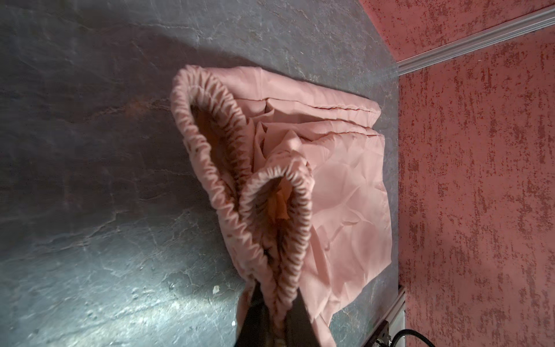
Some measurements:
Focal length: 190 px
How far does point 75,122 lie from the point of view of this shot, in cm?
12.3 cm

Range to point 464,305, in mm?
571 mm

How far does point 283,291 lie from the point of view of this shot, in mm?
73 mm

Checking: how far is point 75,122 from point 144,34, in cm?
7.9 cm

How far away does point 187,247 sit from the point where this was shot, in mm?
170 mm

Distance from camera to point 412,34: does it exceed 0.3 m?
yes

